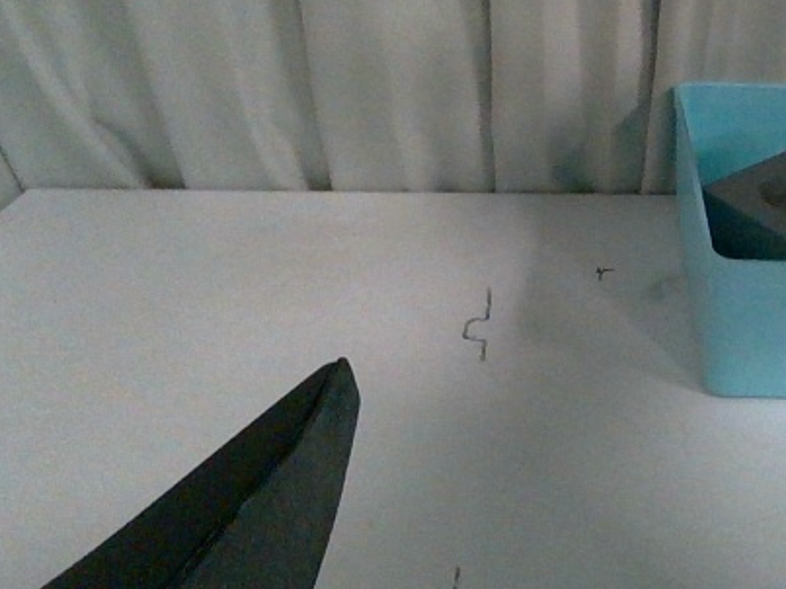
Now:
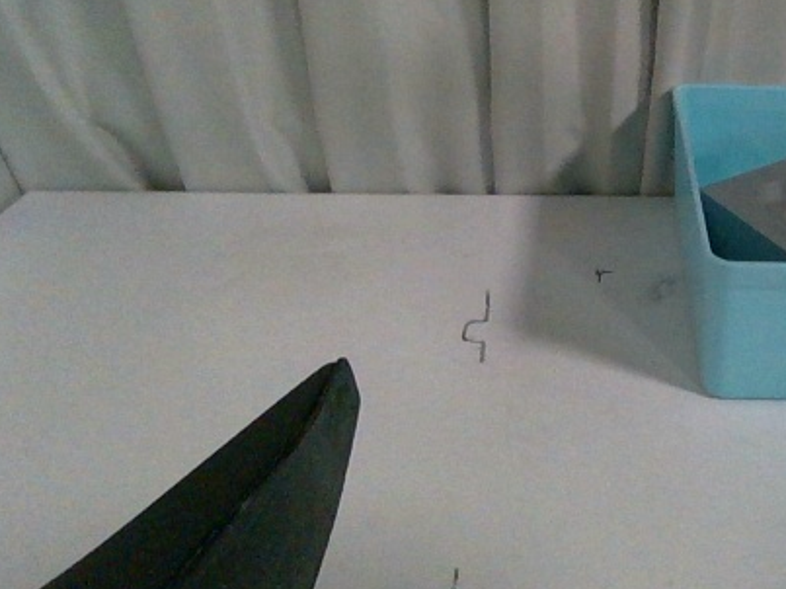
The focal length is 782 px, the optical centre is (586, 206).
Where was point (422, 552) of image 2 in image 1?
[423, 552]
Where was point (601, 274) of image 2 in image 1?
[603, 272]
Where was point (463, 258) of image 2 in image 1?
[463, 257]
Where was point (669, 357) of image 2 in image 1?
[671, 356]
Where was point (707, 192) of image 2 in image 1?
[708, 189]
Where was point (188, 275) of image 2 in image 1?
[187, 274]
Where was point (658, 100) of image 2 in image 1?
[659, 98]
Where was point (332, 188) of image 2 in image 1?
[332, 186]
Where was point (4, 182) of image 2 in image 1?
[4, 179]
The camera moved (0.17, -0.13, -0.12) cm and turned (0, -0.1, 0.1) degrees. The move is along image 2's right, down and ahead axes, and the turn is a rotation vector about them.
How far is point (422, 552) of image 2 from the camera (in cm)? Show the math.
In image 1: (423, 552)
Lens distortion: small
With the camera's turn undone = (423, 552) rotated by (0, 0.1, -0.1) degrees = (425, 552)
Disparity in x = 425 - 422 = 3 px, too small to triangulate
Depth: about 37.0 cm
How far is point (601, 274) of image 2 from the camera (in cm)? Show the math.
In image 1: (603, 272)
Lens distortion: small
With the camera's turn undone = (603, 272) rotated by (0, 0.1, -0.1) degrees = (604, 272)
Disparity in x = 604 - 601 = 3 px, too small to triangulate
Depth: about 56.0 cm
